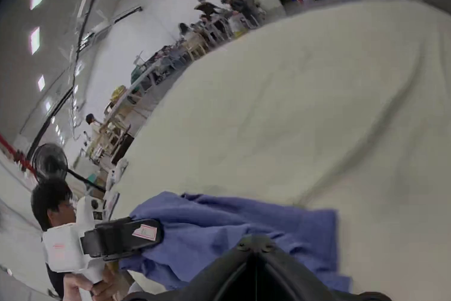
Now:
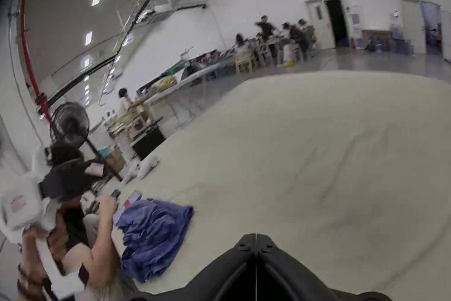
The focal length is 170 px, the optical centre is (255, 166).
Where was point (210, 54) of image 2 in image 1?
[161, 51]
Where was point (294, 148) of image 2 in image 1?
[220, 103]
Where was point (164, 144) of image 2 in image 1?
[132, 146]
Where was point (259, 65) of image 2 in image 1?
[211, 45]
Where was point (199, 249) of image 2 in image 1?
hidden
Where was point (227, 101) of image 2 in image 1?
[176, 88]
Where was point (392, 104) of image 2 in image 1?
[317, 32]
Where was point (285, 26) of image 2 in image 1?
[223, 0]
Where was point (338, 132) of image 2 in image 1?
[259, 74]
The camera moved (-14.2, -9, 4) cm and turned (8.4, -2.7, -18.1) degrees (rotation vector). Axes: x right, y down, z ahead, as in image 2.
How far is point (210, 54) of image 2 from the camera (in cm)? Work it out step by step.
Match in image 1: (161, 51)
Lens distortion: too large to triangulate
Estimated depth ≈ 748.1 cm
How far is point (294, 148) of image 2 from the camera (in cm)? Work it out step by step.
Match in image 1: (220, 103)
Lens distortion: small
Corrected for the turn = (220, 103) rotated by (-8.4, 2.7, 18.1) degrees = (246, 124)
Shift in x = 246 - 294 = -48 px
Pixels from centre = 246 - 255 = -9 px
Depth = (focal length × move right - pixels from centre × move ahead) / shift = (170 × (-14.2) - (-9) × 4) / (-48) = (-2414 - (-36)) / (-48) = -2378 / (-48) = 49.5 cm
